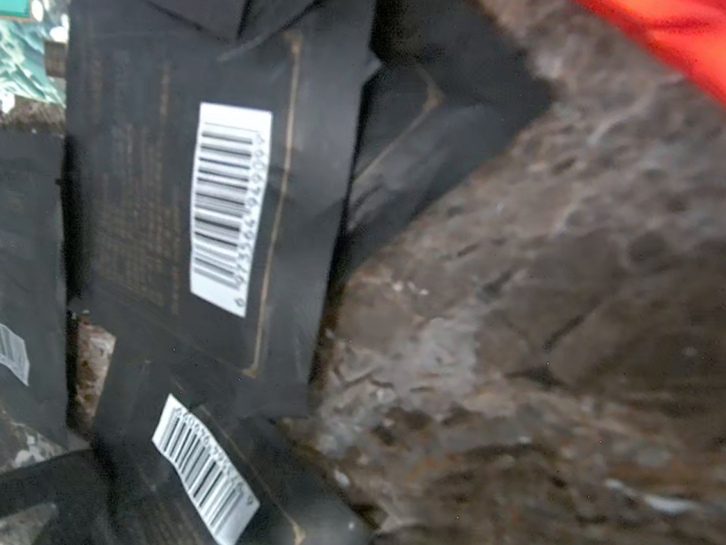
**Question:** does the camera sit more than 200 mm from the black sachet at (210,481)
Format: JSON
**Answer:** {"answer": false}

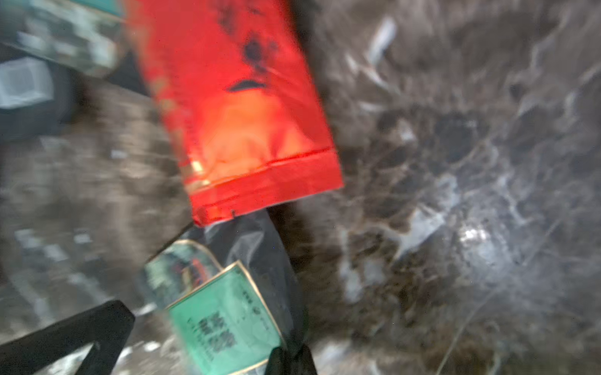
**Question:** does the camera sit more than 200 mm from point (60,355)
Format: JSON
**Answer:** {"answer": false}

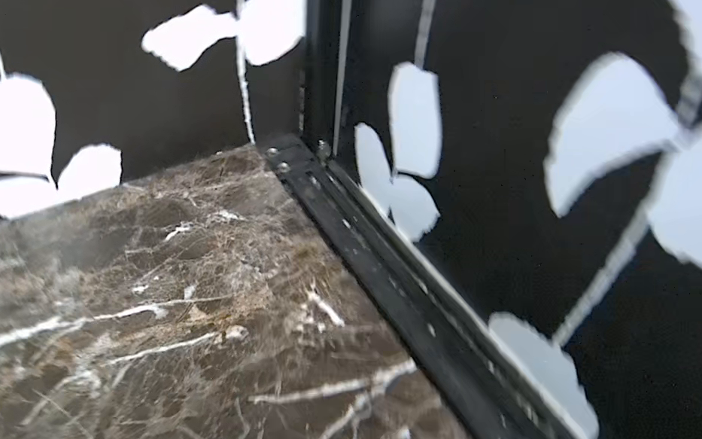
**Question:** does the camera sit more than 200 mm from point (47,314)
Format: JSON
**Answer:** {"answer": true}

